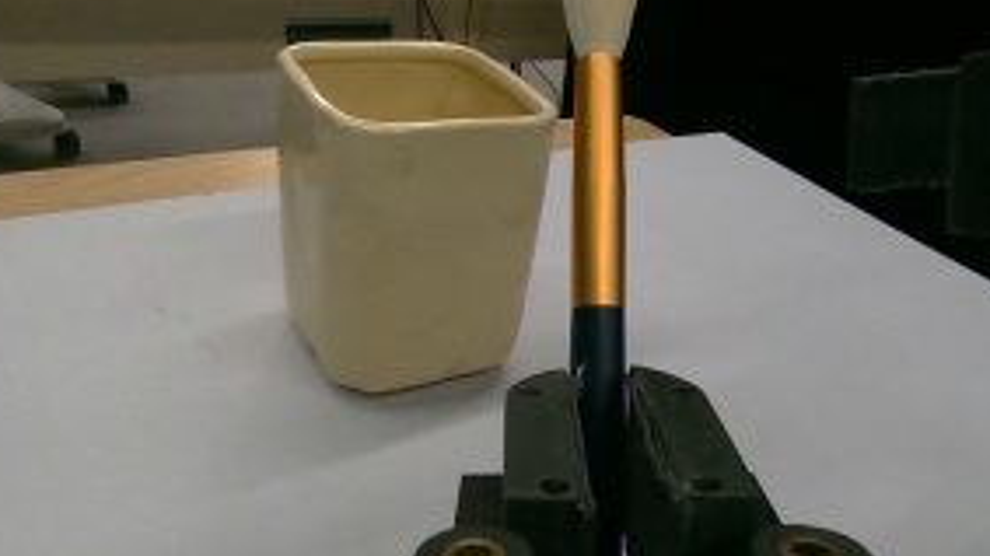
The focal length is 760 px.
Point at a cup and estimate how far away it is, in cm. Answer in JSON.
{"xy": [414, 127], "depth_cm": 22.7}
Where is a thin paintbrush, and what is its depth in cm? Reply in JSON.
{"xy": [596, 183], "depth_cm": 9.3}
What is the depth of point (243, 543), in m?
0.233
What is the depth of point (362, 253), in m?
0.248
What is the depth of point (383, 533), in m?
0.246
